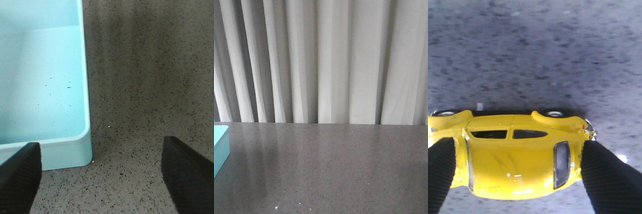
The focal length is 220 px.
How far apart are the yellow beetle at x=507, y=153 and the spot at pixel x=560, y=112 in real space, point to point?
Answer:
4.7 centimeters
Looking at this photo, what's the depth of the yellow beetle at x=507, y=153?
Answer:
11.0 centimeters
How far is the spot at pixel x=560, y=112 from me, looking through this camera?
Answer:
14.0 centimeters
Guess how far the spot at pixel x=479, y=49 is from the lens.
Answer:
13.4 centimeters
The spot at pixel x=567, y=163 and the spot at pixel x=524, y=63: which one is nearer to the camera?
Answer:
the spot at pixel x=567, y=163
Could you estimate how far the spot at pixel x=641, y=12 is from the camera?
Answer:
13.1 centimeters
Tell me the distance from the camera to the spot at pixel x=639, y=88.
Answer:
14.3 centimeters
